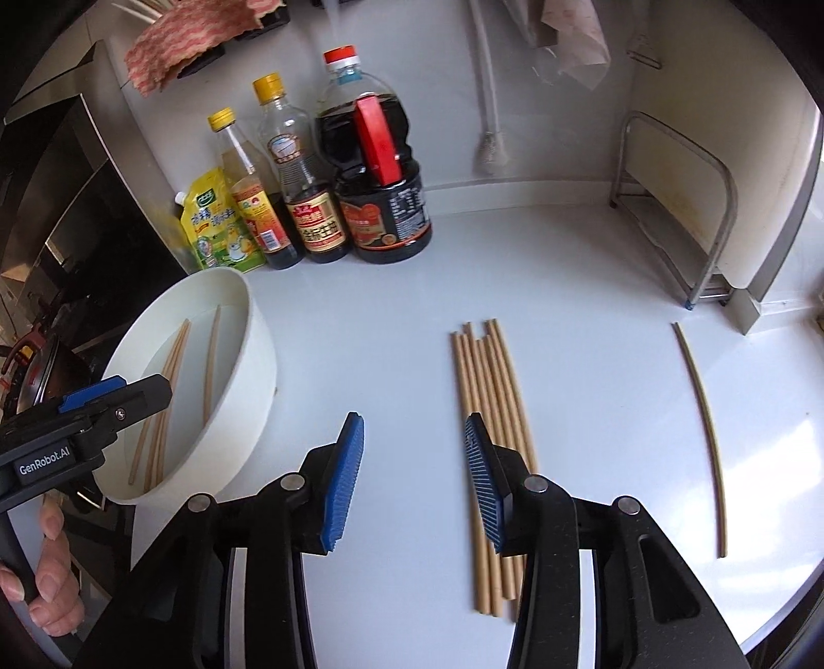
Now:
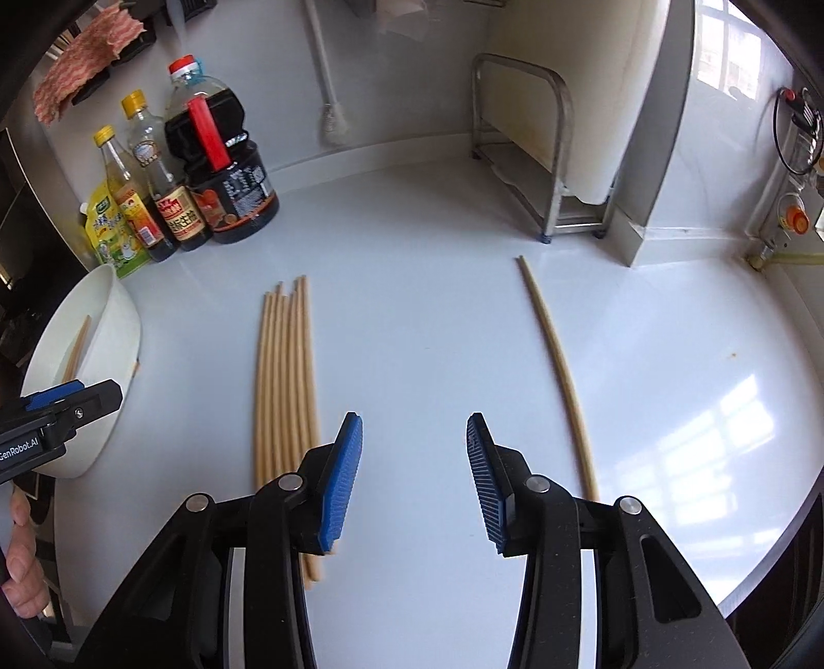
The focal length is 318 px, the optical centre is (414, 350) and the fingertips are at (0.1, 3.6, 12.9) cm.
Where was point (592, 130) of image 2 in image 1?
[751, 230]
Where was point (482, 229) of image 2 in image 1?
[636, 288]
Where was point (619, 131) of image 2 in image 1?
[770, 233]
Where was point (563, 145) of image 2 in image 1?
[725, 234]
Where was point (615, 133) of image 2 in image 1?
[766, 233]
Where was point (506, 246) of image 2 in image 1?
[659, 309]
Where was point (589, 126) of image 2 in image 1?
[746, 222]
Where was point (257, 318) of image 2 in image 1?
[447, 360]
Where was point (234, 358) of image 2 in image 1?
[414, 400]
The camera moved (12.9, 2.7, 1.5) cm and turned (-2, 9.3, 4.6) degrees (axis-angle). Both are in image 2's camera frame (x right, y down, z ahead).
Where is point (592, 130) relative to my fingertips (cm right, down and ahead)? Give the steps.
In image 1: (751, 230)
Lens distortion: too large to triangulate
Estimated depth ≈ 16.1 cm
Right of the camera ≈ 13.0 cm
Down from the camera ≈ -16.0 cm
From the fingertips = (right, down, depth) - fingertips = (13.0, -16.0, 16.1) - (0.1, 3.6, 12.9) = (12.9, -19.6, 3.2) cm
If I closed now, would that point be between the fingertips? no
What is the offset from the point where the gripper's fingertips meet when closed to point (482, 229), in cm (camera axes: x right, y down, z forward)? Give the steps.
In image 1: (636, 288)
Lens distortion: too large to triangulate
Estimated depth ≈ 29.9 cm
Right of the camera ≈ 6.9 cm
Down from the camera ≈ -12.2 cm
From the fingertips = (right, down, depth) - fingertips = (6.9, -12.2, 29.9) - (0.1, 3.6, 12.9) = (6.8, -15.8, 17.0) cm
If I closed now, would that point be between the fingertips? no
